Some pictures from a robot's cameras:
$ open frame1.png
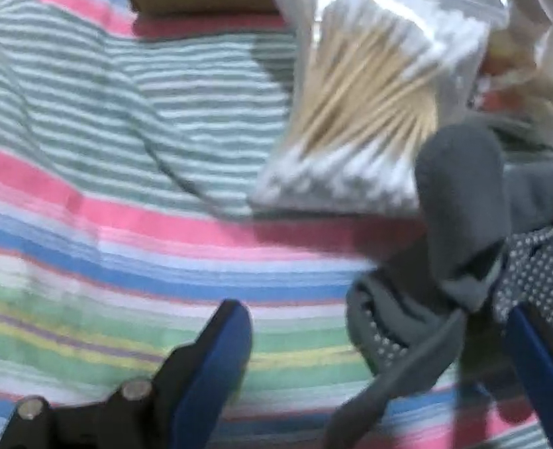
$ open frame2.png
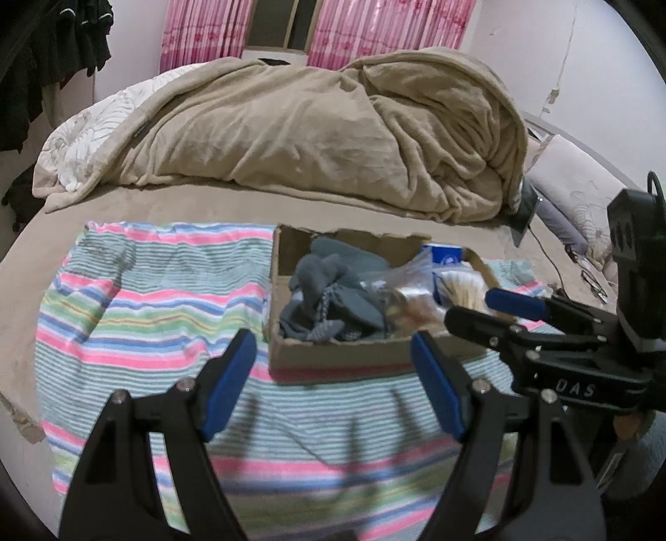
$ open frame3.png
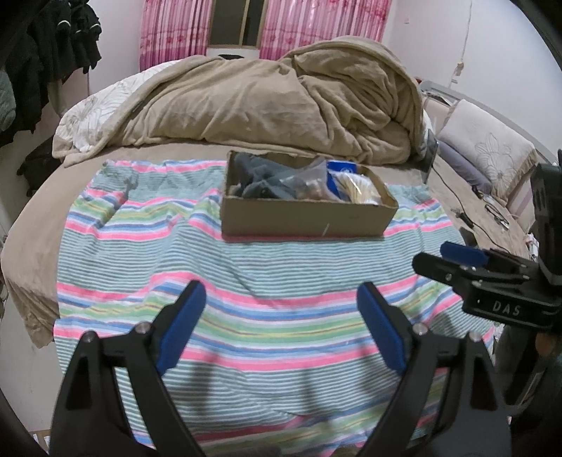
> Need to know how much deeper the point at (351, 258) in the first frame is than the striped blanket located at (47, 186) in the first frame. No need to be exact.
3 cm
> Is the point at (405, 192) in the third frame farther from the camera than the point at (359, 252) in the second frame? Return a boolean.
true
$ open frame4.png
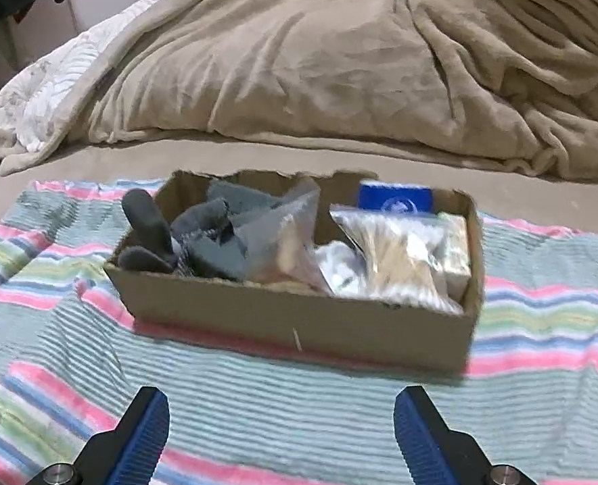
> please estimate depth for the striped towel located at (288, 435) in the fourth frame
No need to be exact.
24 cm
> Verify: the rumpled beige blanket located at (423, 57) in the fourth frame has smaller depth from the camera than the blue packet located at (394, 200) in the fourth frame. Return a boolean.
false
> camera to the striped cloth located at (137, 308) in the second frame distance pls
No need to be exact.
21 cm
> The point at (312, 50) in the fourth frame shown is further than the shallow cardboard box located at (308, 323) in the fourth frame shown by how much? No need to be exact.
25 cm
